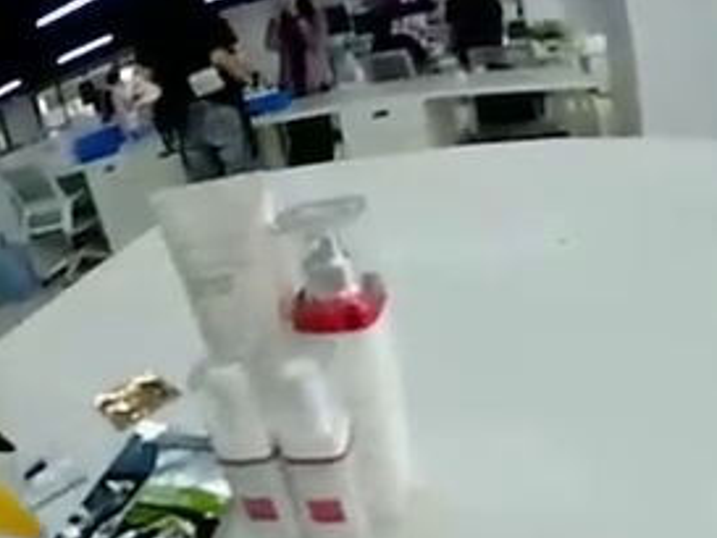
Operator: How much further from the camera does pixel (x=82, y=98) appear to be than pixel (x=673, y=30) (feet)?
Robot: 7.4
Operator: How much further from the camera does pixel (x=295, y=56) appear to be than pixel (x=484, y=240) (feet)?
Robot: 9.0
Operator: How much further from the camera does pixel (x=631, y=373) appear to be than pixel (x=324, y=489) (feet)?
Robot: 0.4
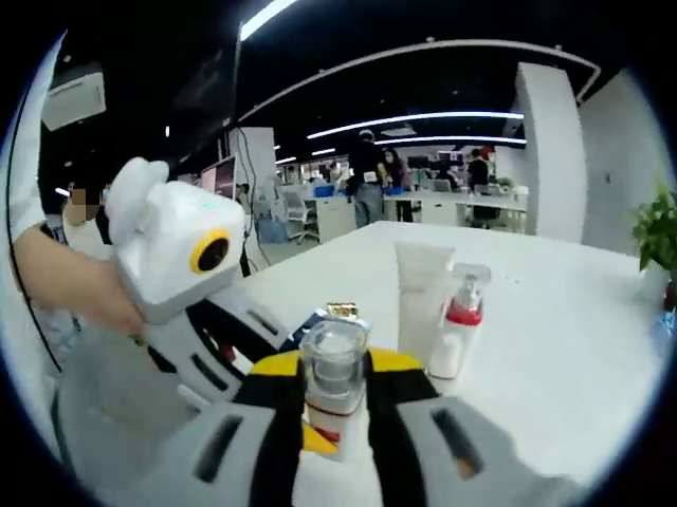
Operator: How much further from the camera does pixel (x=394, y=192) appear to be than pixel (x=195, y=282) (feet)?
Robot: 9.1
